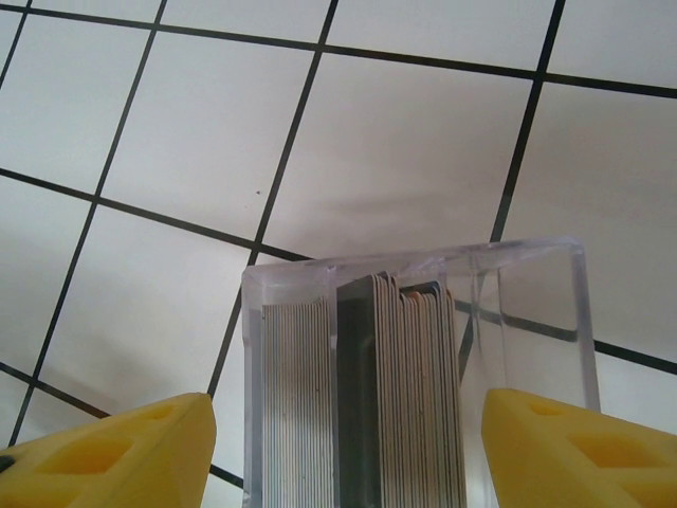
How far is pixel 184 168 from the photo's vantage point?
210mm

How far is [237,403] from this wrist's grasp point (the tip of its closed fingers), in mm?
107

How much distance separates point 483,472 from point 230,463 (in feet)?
0.347

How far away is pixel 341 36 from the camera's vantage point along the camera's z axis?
197 millimetres

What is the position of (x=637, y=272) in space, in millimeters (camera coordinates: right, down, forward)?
(110, 5, 152)

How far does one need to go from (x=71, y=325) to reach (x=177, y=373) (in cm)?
6.8

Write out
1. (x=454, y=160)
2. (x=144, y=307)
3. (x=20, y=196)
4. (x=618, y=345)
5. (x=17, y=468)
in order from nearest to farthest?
(x=17, y=468)
(x=618, y=345)
(x=454, y=160)
(x=144, y=307)
(x=20, y=196)

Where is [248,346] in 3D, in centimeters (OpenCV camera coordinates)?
(-4.0, 3.9, 18.7)

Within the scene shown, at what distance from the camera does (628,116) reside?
16.0cm

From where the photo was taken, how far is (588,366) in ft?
0.498

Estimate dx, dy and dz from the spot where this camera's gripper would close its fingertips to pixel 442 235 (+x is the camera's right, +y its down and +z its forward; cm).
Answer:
(4.1, -4.4, 7.9)

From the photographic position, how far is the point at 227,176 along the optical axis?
0.203 metres

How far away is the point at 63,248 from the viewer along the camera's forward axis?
0.731 feet

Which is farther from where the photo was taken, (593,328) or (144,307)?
(144,307)

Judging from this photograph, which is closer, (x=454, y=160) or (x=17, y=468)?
(x=17, y=468)

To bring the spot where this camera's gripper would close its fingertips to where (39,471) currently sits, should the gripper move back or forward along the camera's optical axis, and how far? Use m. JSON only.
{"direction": "back", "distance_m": 0.032}

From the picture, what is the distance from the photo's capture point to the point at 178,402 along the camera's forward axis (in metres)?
0.083

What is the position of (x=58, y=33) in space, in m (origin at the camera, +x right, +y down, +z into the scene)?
(-0.167, -0.134, 0.247)

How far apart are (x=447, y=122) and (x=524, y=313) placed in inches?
3.35

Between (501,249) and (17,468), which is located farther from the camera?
(501,249)

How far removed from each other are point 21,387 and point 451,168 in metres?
0.242

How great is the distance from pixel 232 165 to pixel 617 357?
7.11 inches

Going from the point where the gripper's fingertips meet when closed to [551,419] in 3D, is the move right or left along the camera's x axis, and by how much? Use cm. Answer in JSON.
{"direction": "right", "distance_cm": 3.6}

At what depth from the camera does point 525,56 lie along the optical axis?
17.3 centimetres

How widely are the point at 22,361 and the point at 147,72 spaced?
16.8 cm

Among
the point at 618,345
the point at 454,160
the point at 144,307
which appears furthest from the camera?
the point at 144,307

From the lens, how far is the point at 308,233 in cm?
18.8
